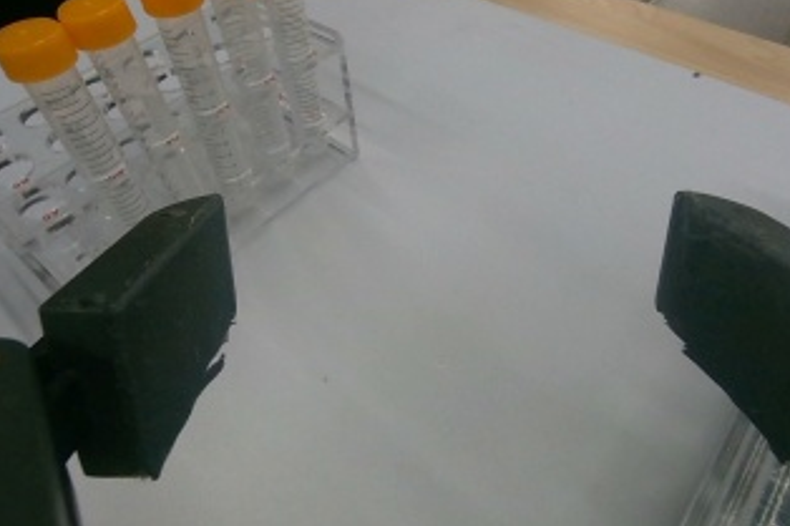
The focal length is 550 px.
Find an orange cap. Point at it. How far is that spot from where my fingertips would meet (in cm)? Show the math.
Where the fingertips would meet: pixel (450, 260), depth ≈ 11.2 cm
Orange cap: pixel (31, 46), depth ≈ 15.8 cm
Ahead = object depth - fingertip depth = 15.8 - 11.2 = 4.6 cm
Right of the fingertips ≈ -11.8 cm
Down from the fingertips ≈ -6.0 cm
Distance = sqrt(ahead^2 + right^2 + down^2) = sqrt(4.6^2 + (-11.8)^2 + (-6.0)^2) = 14.0 cm
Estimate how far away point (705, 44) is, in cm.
39.0
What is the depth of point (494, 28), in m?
0.378
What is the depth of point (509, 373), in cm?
21.4
